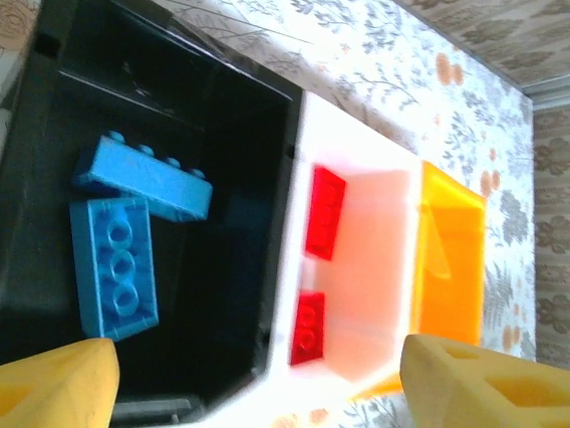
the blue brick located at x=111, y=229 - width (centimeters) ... 3.6
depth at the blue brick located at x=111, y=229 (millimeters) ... 186
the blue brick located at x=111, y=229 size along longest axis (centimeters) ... 6.5
